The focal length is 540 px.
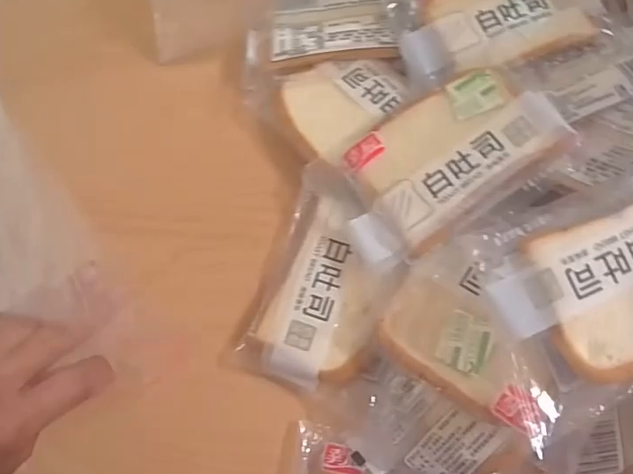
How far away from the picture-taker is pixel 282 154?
1.192ft

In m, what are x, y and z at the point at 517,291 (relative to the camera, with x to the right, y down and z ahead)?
(0.093, 0.025, 0.239)

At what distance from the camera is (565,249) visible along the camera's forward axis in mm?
237

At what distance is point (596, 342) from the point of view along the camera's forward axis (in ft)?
0.722

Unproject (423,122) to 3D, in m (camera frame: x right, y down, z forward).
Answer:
(0.062, -0.068, 0.312)

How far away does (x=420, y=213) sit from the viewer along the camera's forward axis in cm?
29.4

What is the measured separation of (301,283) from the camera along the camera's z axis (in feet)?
1.062

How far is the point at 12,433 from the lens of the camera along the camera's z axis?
0.775 feet

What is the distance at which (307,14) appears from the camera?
1.224ft

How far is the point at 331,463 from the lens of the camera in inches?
11.96

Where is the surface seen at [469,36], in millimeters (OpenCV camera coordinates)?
(94, -131, 321)

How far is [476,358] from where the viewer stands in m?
0.261
